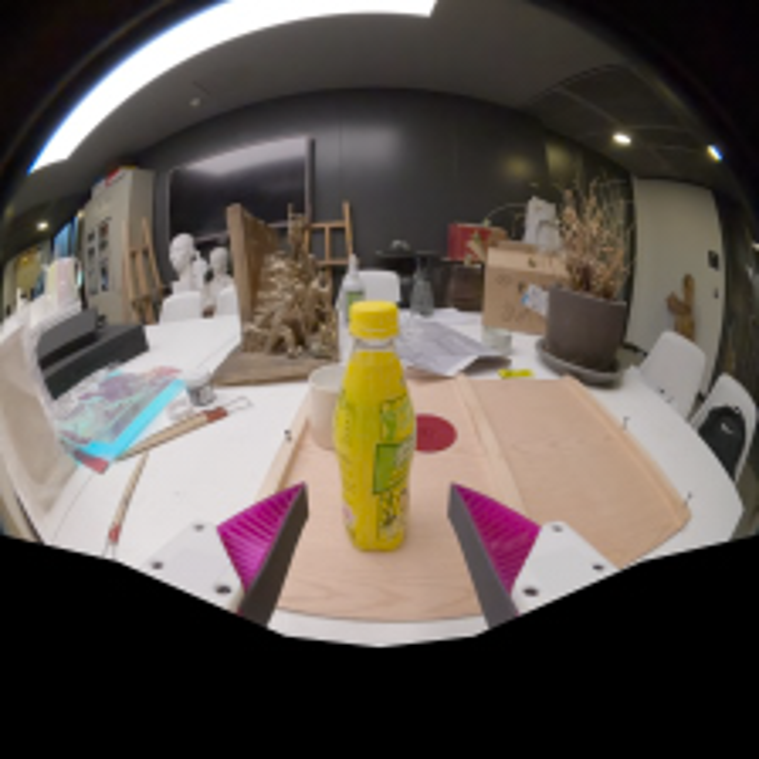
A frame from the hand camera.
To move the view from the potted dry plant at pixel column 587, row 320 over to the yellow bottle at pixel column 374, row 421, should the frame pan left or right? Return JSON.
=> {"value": "left"}
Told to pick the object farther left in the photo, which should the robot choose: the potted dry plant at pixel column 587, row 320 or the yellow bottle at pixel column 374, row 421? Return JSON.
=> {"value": "the yellow bottle"}
